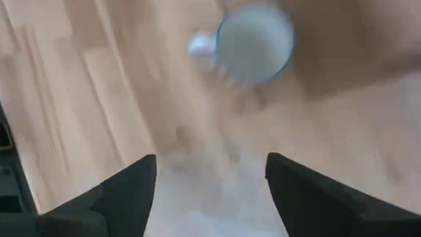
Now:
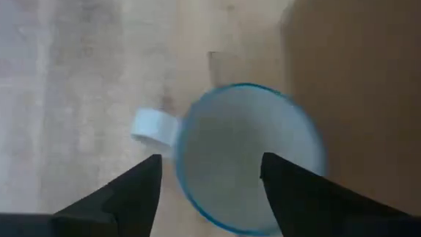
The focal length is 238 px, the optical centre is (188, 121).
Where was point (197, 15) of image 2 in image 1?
out of view
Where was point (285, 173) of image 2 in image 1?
on the gripper
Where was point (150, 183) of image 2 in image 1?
on the gripper
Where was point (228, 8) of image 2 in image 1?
out of view
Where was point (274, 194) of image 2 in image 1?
on the gripper
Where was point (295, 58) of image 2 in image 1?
out of view
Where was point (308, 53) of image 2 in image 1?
out of view
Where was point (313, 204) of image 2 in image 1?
on the gripper
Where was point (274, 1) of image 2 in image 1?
out of view
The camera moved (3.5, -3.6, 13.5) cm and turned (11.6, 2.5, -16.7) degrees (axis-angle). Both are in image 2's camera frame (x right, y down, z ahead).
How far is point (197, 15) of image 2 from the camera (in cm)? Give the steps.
In image 1: out of view, so can't triangulate
Depth by eye ≈ 28.2 cm
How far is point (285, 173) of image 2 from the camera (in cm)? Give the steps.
In image 1: it moves with the camera, so can't triangulate
Depth by eye ≈ 8.4 cm
